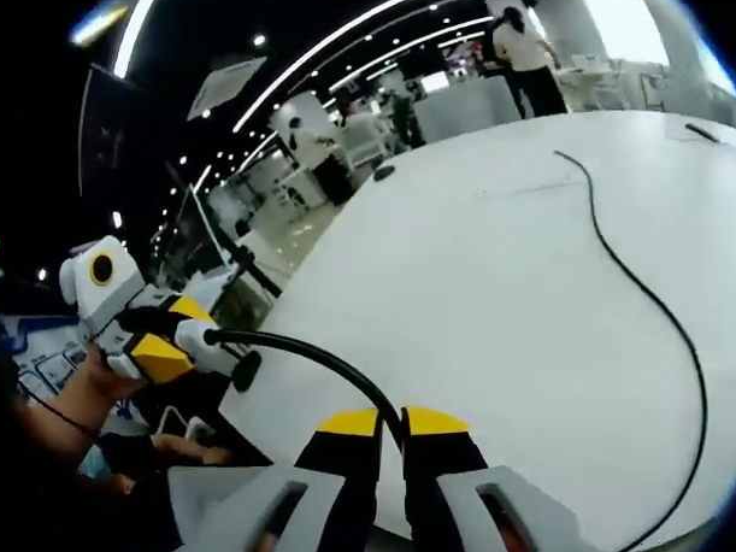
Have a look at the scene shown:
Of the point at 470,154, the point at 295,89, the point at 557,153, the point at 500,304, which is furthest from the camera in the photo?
the point at 295,89

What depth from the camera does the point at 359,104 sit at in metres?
3.043

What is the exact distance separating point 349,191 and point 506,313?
3.741 meters

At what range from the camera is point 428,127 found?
102.2 cm

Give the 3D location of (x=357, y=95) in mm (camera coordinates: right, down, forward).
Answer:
(-194, -2605, 3018)

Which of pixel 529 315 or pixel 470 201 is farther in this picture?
pixel 470 201

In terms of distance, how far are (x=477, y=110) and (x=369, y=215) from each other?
0.726 m

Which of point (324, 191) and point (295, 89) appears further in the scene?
point (295, 89)

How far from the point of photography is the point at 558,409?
16.2 centimetres

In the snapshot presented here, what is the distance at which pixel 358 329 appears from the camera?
0.407 meters

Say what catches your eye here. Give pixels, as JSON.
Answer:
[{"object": "gland", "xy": [206, 336]}, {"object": "cable", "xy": [312, 352]}]

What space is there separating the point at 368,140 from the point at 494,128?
91.88 inches

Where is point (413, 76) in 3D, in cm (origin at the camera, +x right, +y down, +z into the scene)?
(60.5, -287.6, 279.4)

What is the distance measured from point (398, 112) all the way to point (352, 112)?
37.87 inches

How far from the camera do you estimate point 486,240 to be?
38.5 centimetres

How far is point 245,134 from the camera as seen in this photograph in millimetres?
5046

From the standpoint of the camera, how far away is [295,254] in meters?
3.372

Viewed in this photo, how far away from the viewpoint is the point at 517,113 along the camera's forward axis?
77.7cm
